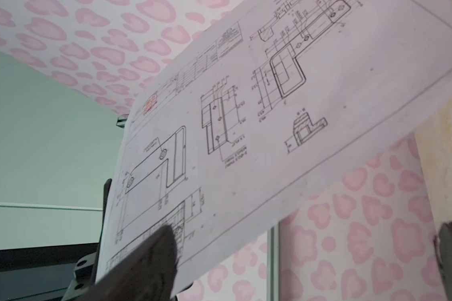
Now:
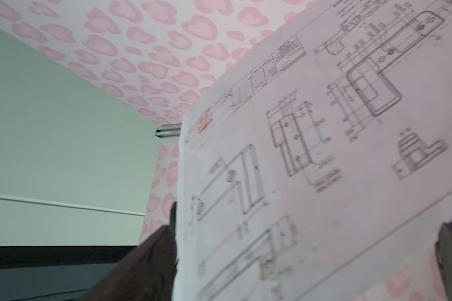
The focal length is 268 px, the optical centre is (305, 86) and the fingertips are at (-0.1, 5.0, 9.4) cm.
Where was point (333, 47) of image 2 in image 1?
[265, 34]
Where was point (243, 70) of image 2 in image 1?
[190, 56]
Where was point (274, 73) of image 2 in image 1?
[214, 59]
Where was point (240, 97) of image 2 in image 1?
[183, 81]
